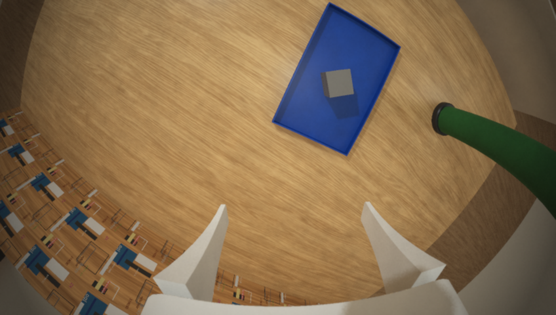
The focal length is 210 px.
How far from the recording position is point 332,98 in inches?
16.88

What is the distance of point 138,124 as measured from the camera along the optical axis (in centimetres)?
44.2

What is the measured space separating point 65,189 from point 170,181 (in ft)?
1.28

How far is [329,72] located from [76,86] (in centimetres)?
68.0

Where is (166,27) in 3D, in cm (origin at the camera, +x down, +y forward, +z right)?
(-28.8, 36.2, -24.8)

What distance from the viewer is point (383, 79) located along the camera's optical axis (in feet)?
1.33

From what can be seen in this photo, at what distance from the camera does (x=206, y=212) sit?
535 millimetres

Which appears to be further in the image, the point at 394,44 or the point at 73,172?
the point at 73,172

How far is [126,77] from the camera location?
0.40 meters

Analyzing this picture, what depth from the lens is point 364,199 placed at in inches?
20.76

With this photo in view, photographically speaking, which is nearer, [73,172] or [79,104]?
[79,104]

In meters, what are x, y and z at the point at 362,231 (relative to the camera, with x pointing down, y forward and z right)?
(0.221, 0.570, 0.251)

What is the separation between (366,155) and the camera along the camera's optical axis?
18.94 inches

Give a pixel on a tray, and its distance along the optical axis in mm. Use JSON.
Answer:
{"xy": [334, 52], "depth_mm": 393}

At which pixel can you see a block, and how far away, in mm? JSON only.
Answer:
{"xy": [337, 83], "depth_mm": 370}

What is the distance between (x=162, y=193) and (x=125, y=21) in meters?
0.46

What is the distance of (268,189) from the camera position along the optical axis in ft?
1.67

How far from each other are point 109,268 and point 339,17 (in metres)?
0.80
